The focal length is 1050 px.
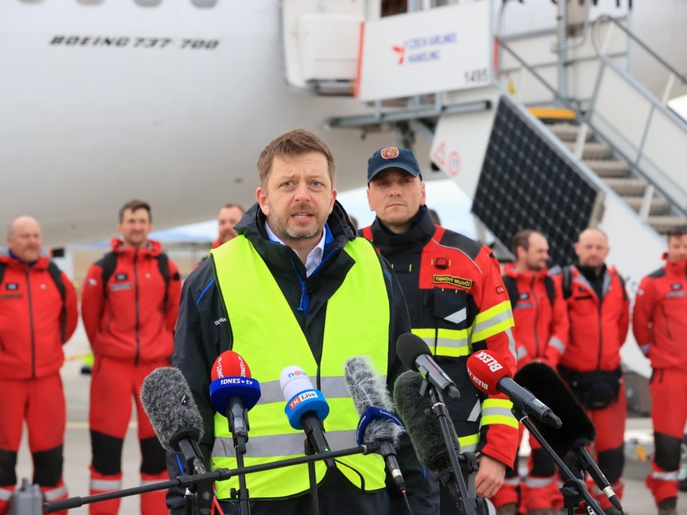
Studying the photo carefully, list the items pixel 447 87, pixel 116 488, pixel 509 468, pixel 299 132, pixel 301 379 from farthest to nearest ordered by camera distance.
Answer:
1. pixel 447 87
2. pixel 116 488
3. pixel 509 468
4. pixel 299 132
5. pixel 301 379

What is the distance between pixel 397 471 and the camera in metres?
2.23

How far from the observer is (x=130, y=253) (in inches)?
275

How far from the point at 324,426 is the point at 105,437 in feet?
13.7

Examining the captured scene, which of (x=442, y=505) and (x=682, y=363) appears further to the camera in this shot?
(x=682, y=363)

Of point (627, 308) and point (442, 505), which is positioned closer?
point (442, 505)

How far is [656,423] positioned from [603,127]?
3.90 m

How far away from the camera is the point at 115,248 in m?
6.96

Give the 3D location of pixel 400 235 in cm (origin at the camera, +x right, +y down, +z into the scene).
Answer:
(22, -9, 414)

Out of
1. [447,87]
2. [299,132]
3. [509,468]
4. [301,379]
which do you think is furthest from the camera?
[447,87]

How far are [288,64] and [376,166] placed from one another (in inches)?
217

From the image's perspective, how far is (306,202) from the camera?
9.20 ft

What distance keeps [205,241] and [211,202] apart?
64.0 ft

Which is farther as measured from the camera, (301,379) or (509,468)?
(509,468)

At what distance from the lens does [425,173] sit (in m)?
10.8

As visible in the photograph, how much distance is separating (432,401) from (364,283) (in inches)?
28.2

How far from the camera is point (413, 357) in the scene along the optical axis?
236cm

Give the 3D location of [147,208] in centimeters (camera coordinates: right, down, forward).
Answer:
(-131, -33, 703)

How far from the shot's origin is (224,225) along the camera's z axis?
705cm

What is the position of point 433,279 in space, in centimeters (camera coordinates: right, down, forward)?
(35, 8, 408)

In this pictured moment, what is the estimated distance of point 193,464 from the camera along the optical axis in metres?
2.23

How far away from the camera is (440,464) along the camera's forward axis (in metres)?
2.52

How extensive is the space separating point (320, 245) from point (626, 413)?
19.1ft
